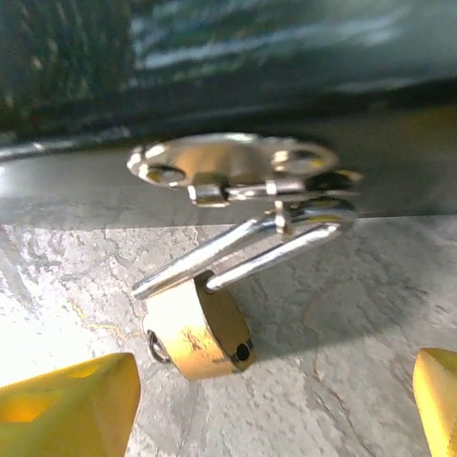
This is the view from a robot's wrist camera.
Operator: In this view, are the fingertips located to the left of the padlock seen at (x=198, y=333)? Reply YES or NO.
Robot: NO
Operator: Toward the padlock seen at (x=198, y=333) in the image: is the latch seen at (x=228, y=167) moved up or down?
Robot: down
Operator: Is the padlock seen at (x=198, y=333) a place that the latch seen at (x=228, y=167) reaches by moving closer to the camera or farther from the camera?
Robot: farther
